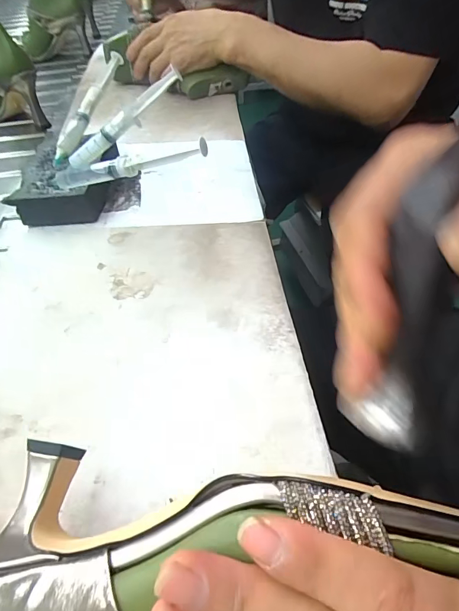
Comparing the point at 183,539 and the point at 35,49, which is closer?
the point at 183,539

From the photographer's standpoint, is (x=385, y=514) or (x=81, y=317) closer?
(x=385, y=514)

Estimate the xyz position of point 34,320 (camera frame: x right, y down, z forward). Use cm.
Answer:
(-15.8, 1.2, 31.8)

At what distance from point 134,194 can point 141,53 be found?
0.324 metres

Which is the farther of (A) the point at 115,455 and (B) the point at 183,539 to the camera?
(A) the point at 115,455

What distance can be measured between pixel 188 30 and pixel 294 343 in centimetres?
51.2

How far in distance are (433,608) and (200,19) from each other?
666 mm

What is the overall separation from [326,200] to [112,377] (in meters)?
0.748

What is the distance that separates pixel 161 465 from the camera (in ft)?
0.773

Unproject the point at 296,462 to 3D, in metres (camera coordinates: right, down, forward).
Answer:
(0.040, 0.093, 0.233)

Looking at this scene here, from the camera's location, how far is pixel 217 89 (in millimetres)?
599

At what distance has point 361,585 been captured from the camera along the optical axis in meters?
0.122

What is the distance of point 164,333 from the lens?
296 millimetres

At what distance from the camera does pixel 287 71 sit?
0.537 meters

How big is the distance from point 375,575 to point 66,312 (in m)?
0.275

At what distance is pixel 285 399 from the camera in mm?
259

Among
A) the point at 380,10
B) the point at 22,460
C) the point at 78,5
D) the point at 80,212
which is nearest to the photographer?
the point at 22,460

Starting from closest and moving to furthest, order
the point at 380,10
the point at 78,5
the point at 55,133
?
1. the point at 380,10
2. the point at 55,133
3. the point at 78,5

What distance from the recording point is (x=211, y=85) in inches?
22.99

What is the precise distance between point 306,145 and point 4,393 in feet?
2.261

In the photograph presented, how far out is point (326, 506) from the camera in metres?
0.142

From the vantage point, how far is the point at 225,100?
1.981 ft

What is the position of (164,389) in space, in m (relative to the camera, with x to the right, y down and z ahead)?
(-0.045, 0.057, 0.268)
